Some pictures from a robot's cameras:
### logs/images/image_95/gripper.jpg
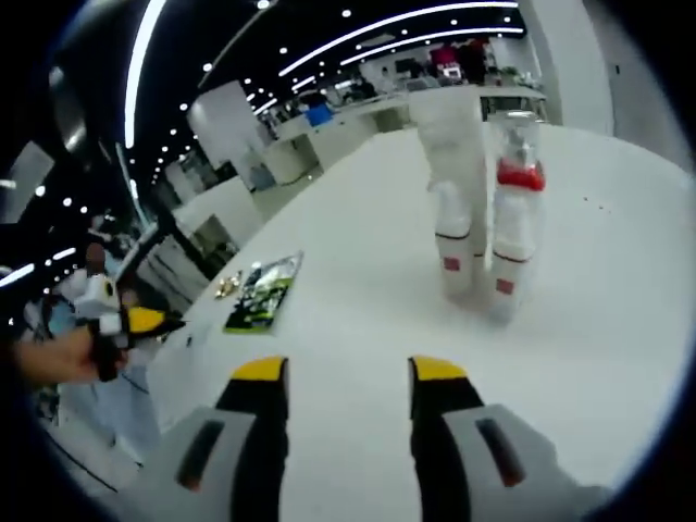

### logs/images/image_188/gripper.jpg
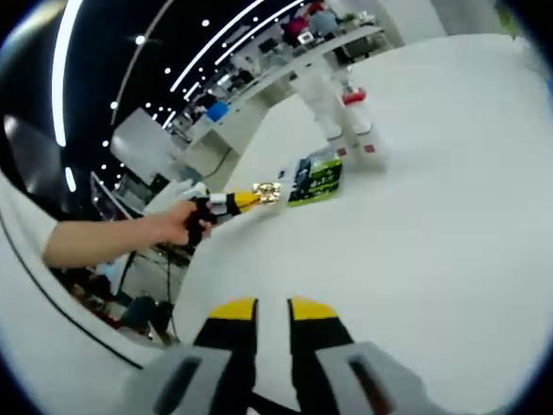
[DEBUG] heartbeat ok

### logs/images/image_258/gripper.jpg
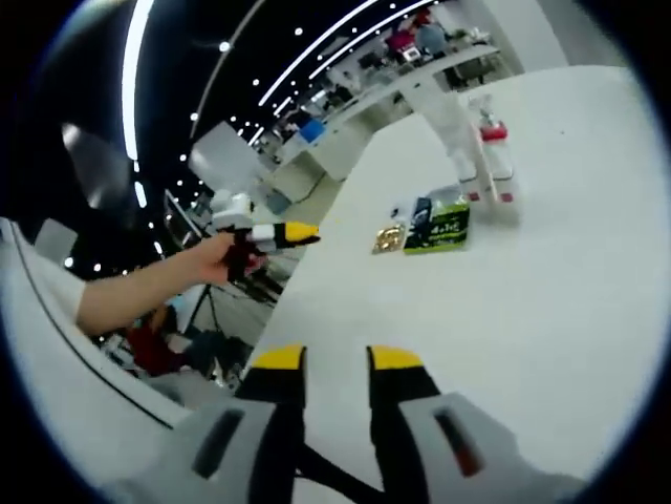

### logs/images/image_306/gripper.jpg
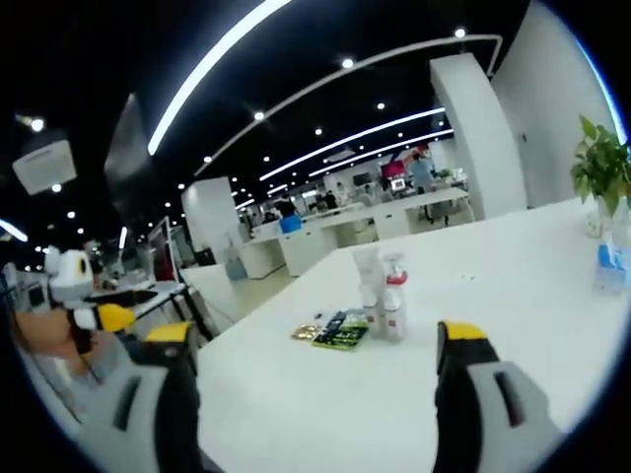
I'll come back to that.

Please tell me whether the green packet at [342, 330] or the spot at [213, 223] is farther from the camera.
the spot at [213, 223]

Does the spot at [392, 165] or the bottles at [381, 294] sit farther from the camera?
the spot at [392, 165]

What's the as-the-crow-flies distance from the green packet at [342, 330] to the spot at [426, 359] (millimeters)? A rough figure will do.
roughly 215 millimeters

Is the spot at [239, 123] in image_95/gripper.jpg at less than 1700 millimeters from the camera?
no

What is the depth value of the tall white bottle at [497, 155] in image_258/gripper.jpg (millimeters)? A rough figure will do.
roughly 186 millimeters

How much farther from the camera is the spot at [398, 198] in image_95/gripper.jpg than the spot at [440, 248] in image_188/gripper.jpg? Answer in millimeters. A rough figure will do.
234 millimeters

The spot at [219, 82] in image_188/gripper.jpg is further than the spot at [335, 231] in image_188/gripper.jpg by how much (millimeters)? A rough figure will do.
roughly 4347 millimeters

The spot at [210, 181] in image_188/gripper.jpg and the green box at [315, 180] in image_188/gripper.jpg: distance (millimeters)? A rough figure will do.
roughly 3482 millimeters

